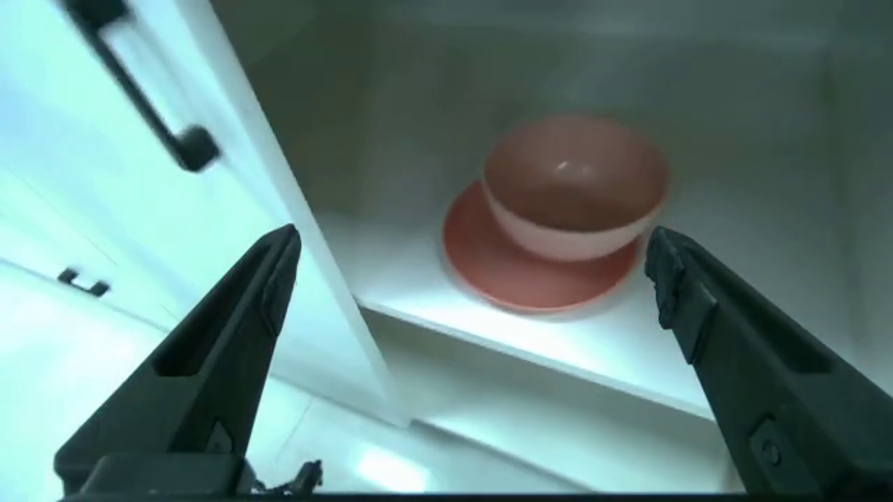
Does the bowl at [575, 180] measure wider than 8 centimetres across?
Yes.
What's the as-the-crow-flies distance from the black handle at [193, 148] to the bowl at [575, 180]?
About 28.4 centimetres.
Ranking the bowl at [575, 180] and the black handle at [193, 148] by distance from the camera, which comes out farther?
The farther one is the bowl.
